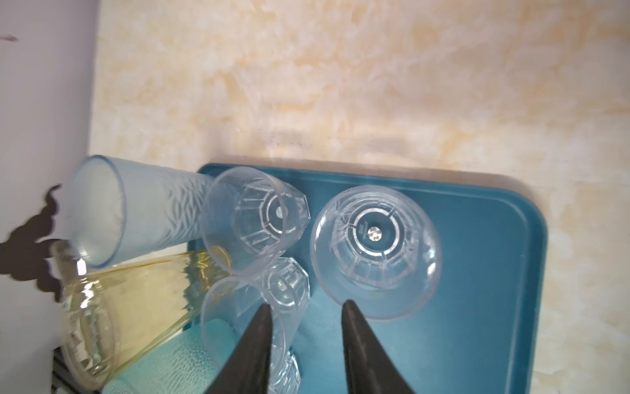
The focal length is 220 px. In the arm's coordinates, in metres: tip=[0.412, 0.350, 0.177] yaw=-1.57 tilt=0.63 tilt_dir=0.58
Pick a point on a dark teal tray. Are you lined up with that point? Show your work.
Dark teal tray: at (462, 346)
Going straight down, the gripper lands at: (357, 244)
Gap right in the picture: about 0.094 m
Gap up in the picture: about -0.083 m
Picture right, in the arm's axes = (cos(yaw), sin(yaw)) = (cos(-1.57), sin(-1.57)) = (0.001, -1.000)
Picture up, in the arm's axes = (-sin(yaw), cos(yaw)) = (1.000, 0.001)
Move = gap right * picture right + gap up * picture up = 0.094 * (0.001, -1.000) + (-0.083) * (1.000, 0.001) = (-0.083, -0.094) m
New position = tip + move = (0.412, 0.350) + (-0.083, -0.094) = (0.329, 0.256) m
Distance to move = sqrt((-0.083)^2 + (-0.094)^2) = 0.125 m
Lined up (within 0.02 m)? 0.125 >= 0.02, so no
